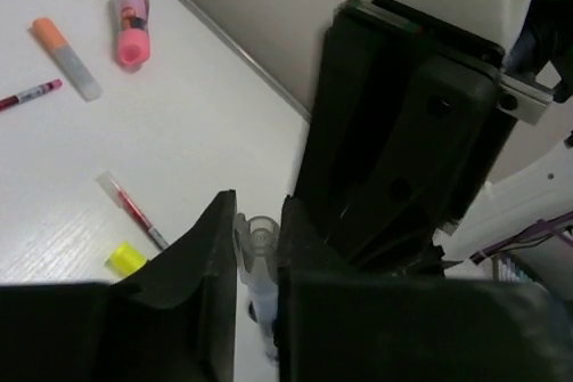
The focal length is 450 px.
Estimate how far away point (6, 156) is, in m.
0.452
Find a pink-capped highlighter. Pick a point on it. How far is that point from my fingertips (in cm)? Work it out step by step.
Where the fingertips would meet: pixel (257, 205), depth ≈ 14.9 cm
Pink-capped highlighter: pixel (130, 1), depth ≈ 62.8 cm
Ahead = object depth − fingertip depth = 62.8 − 14.9 = 47.9 cm
Right of the fingertips ≈ -20.1 cm
Down from the fingertips ≈ -22.7 cm
Straight-line distance = √(ahead² + right² + down²) = √(47.9² + (-20.1)² + (-22.7)²) = 56.7 cm
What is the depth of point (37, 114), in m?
0.496
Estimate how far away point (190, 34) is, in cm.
74.2
